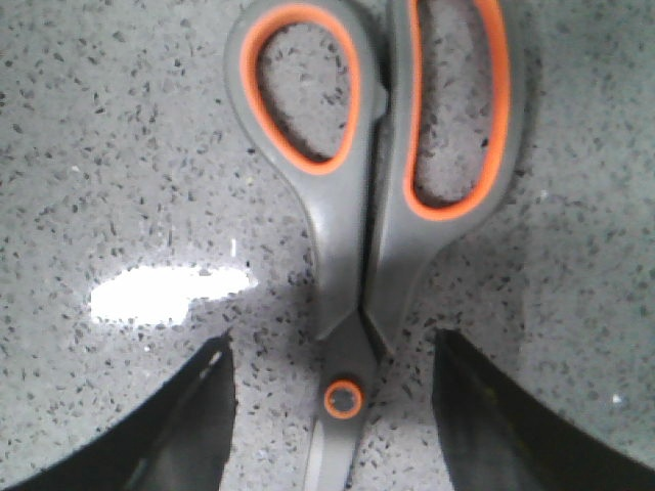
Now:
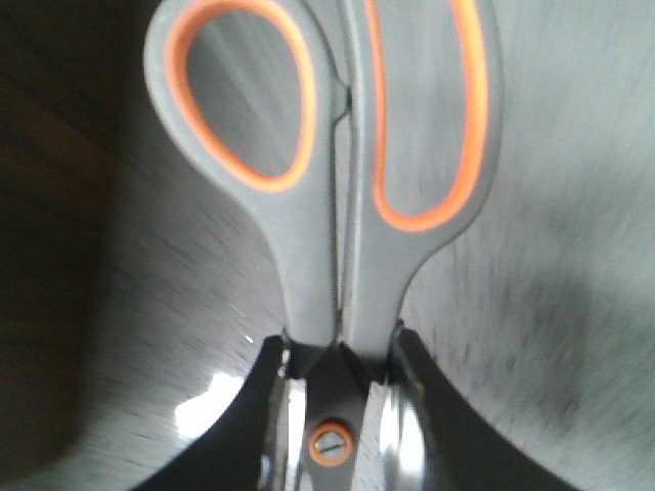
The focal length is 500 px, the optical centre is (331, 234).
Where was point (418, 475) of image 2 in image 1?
on the gripper
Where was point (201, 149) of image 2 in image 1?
moved
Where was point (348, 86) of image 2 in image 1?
moved
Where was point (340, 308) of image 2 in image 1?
moved
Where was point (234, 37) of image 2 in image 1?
out of view
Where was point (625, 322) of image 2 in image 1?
[638, 130]
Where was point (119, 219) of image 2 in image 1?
out of view
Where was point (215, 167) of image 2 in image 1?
moved
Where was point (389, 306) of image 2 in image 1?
moved
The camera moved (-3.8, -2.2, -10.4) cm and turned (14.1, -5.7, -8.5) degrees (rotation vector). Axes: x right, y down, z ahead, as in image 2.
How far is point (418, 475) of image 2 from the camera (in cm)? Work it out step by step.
In image 1: it moves with the camera, so can't triangulate
Estimated depth ≈ 6.3 cm
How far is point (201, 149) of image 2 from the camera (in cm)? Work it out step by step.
In image 1: it moved, so can't triangulate
Estimated depth ≈ 10.6 cm
